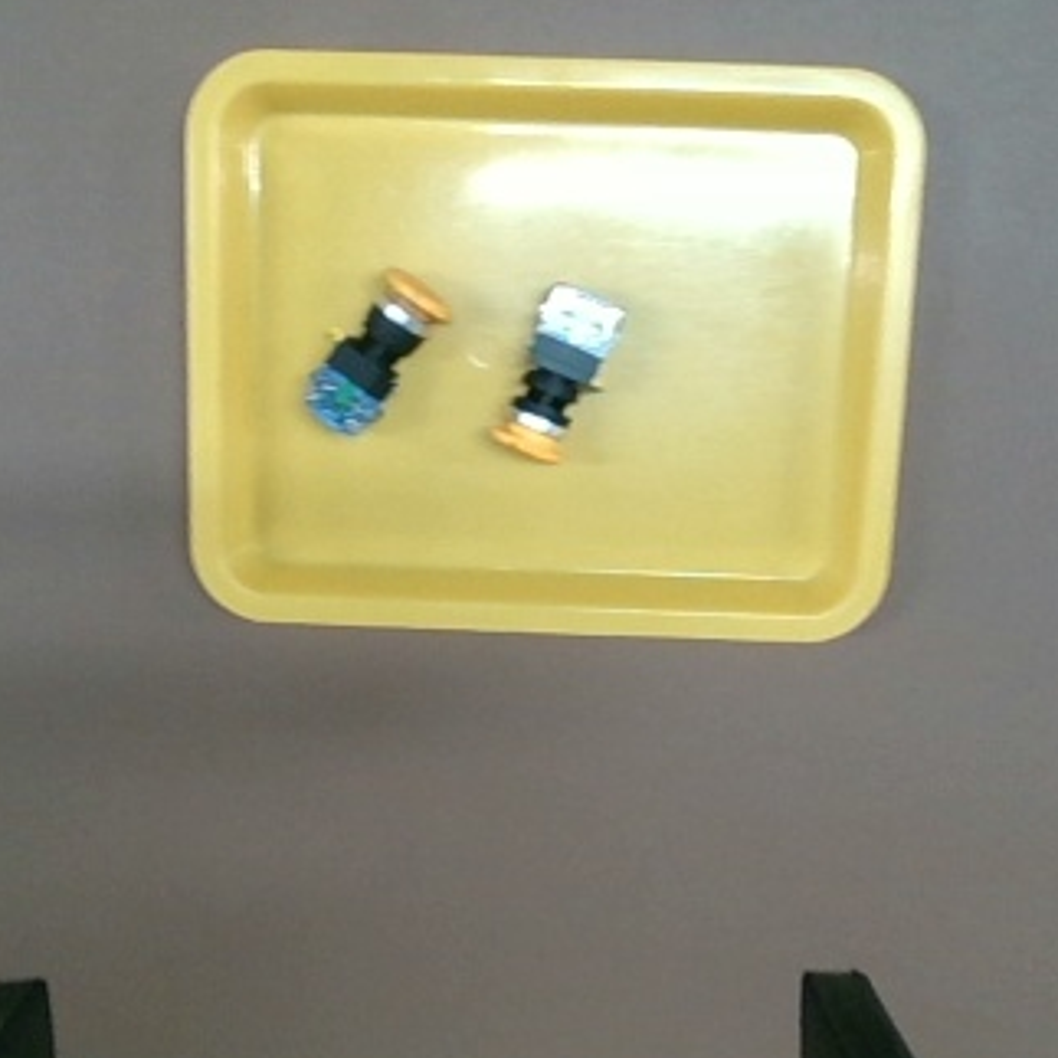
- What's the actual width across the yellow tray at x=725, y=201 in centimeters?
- 33.2 centimeters.
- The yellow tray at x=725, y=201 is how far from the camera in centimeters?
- 59.9 centimeters.
